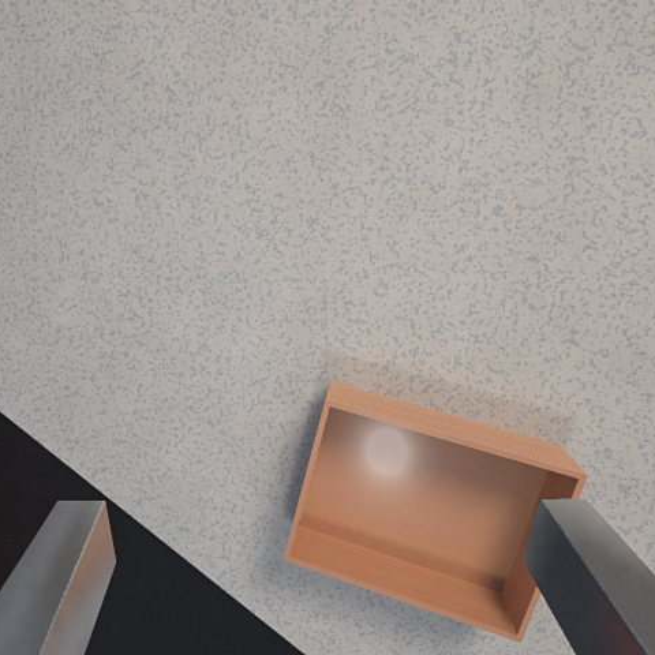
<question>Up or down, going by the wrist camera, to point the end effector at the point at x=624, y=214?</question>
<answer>The gripper, to aim squarely at the point at x=624, y=214, must move in the image up.</answer>
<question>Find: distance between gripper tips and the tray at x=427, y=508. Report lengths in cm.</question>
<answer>The gap from the gripper tips to the tray at x=427, y=508 is around 29.6 cm.</answer>
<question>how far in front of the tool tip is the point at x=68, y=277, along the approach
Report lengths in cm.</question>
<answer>The remaining forward travel before the fingers are even with the point at x=68, y=277 is 30.3 cm.</answer>
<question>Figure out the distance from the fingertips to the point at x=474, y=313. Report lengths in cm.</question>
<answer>The point at x=474, y=313 sits 27.2 cm from the gripper's fingertips.</answer>
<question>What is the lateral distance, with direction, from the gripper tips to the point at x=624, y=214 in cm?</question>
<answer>The off-center distance of the point at x=624, y=214 from the gripper centerline is 21.2 cm to the right.</answer>
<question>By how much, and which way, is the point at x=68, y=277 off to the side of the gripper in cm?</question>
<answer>The TCP must translate sideways to align with the point at x=68, y=277, by 17.3 cm to the left.</answer>
